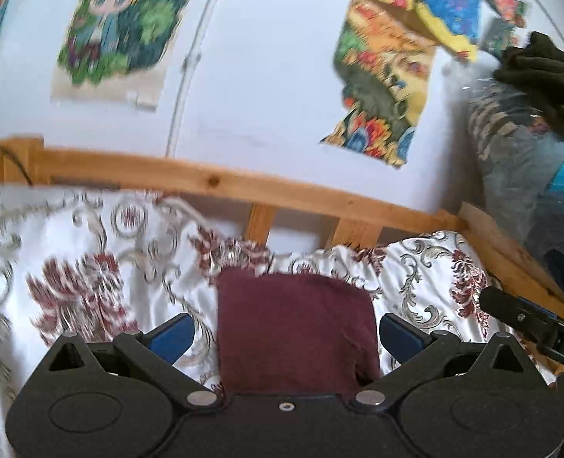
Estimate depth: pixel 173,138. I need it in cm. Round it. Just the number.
53

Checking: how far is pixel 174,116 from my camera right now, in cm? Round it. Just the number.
51

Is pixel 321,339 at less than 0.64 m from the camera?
yep

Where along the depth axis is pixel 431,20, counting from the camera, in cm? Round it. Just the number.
51

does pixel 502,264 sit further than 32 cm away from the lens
yep

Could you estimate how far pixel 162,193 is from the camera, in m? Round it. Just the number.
0.50

